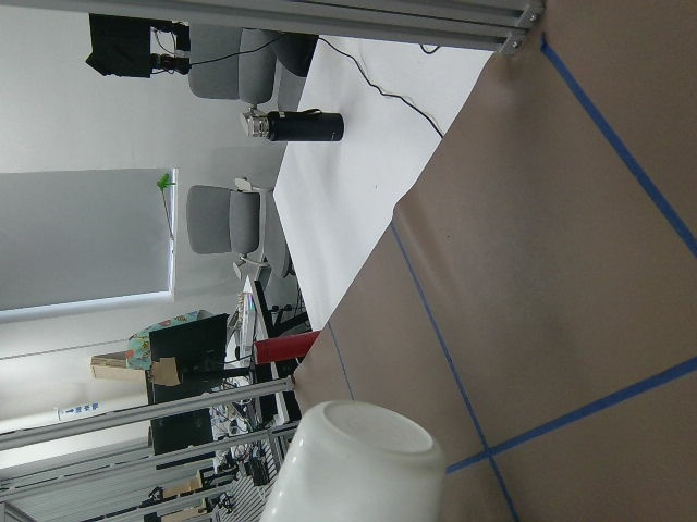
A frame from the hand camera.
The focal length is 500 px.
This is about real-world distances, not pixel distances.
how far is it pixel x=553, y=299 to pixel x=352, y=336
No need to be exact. 574 millimeters.
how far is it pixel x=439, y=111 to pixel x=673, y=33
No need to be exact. 494 millimeters.
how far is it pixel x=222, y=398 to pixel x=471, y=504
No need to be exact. 829 millimeters.
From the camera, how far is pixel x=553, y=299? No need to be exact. 566 millimeters.
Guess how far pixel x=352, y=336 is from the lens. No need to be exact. 1081 millimeters.
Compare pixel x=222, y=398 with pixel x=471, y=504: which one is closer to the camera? Pixel x=471, y=504.
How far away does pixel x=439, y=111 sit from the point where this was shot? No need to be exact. 893 millimeters.
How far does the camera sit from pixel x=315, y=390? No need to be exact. 1331 millimeters.
